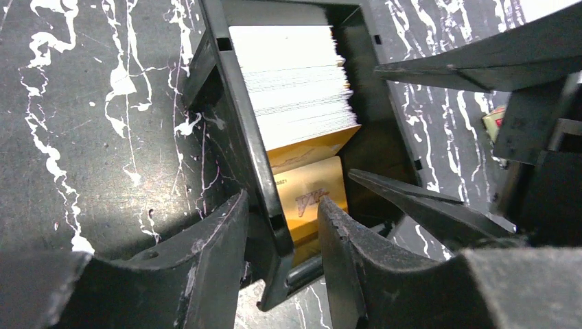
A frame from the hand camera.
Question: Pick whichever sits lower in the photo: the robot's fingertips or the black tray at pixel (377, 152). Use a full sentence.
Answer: The robot's fingertips are lower in the photo.

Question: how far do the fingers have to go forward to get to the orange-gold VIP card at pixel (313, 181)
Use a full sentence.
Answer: Only counting the approach direction, the orange-gold VIP card at pixel (313, 181) is forward of the fingertip plane by 5.9 cm.

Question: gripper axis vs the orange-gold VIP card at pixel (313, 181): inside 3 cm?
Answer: No

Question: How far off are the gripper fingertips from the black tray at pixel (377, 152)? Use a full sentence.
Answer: The gap between the jaw tips and the black tray is about 9.8 cm.

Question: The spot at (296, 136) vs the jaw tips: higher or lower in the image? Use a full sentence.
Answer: The spot at (296, 136) is higher in the image.

